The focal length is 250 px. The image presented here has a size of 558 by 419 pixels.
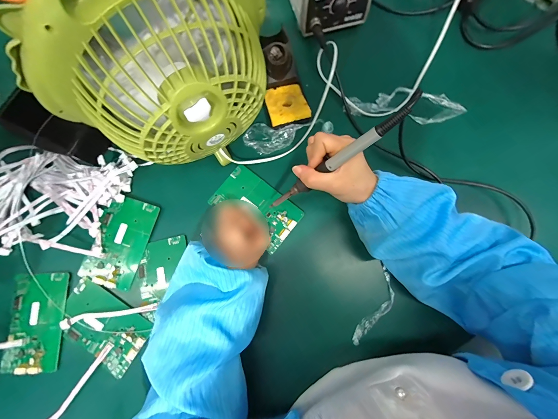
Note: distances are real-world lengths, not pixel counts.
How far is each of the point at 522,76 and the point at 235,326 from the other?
2.009 feet

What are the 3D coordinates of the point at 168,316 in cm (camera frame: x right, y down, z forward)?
(-12.8, 12.5, 29.7)

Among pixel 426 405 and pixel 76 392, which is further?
pixel 76 392

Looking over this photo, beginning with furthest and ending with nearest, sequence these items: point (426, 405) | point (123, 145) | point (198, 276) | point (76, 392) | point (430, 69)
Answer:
point (430, 69), point (76, 392), point (198, 276), point (123, 145), point (426, 405)

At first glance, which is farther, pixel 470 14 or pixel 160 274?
pixel 470 14

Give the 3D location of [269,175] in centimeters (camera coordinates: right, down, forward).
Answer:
(-1.6, -5.5, 41.0)

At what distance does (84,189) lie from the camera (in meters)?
0.400

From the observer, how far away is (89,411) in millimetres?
348

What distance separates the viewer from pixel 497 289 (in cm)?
28.0

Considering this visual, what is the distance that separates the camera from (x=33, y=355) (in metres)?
0.354

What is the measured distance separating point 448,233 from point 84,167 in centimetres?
53.7

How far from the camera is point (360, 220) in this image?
33.7 centimetres

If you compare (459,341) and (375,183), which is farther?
(459,341)

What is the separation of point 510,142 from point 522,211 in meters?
0.223

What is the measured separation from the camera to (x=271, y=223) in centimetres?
39.5

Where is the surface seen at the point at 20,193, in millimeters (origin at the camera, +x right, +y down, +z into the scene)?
(-400, -24, 394)

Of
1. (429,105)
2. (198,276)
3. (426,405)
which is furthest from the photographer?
(429,105)

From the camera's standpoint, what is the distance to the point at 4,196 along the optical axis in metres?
0.394

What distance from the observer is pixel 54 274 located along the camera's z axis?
0.379 m

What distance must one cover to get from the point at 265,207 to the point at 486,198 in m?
0.352

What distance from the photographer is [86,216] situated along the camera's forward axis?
395mm

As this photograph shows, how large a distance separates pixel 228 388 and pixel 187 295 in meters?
0.115

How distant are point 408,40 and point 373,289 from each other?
1.456 ft
